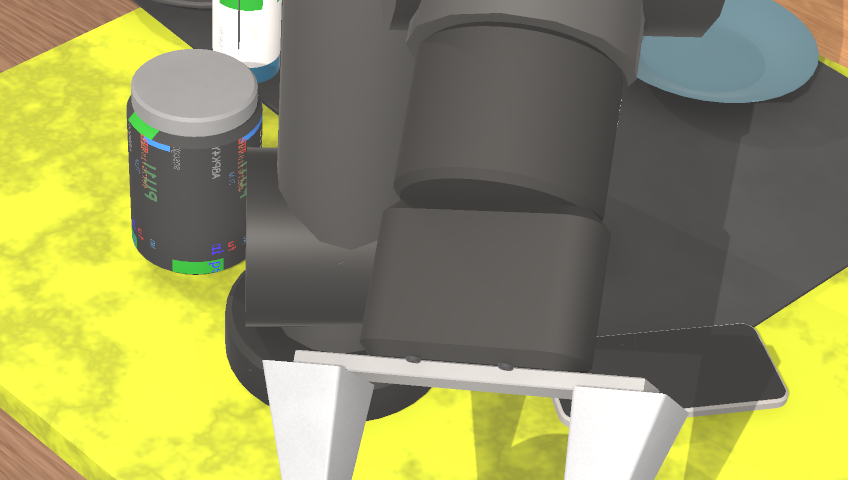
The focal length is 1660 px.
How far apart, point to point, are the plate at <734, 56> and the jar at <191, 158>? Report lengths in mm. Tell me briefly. Roughly 519mm in a straight line.
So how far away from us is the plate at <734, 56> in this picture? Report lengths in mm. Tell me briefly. About 1363mm.
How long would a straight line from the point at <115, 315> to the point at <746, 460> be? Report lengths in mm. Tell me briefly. Somewhere around 413mm.
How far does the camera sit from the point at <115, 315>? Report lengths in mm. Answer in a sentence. It's 1083mm away.
